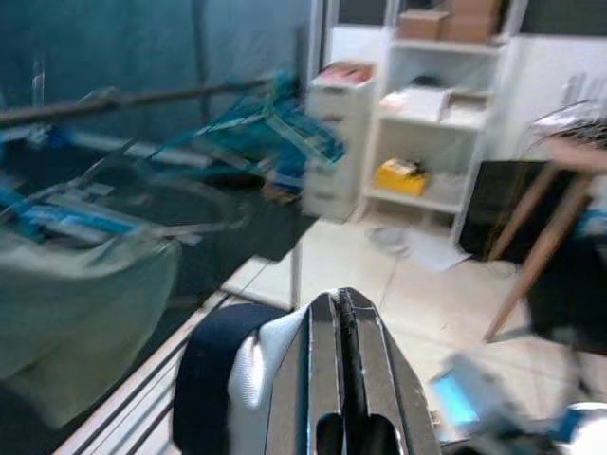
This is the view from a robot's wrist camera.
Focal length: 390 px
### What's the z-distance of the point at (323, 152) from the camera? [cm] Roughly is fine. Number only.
88

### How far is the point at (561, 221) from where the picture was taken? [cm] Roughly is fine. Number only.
114

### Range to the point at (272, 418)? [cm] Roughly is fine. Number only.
7

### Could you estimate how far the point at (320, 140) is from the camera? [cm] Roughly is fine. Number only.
89

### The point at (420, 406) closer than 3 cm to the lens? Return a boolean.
false

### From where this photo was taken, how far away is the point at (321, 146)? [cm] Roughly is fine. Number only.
89

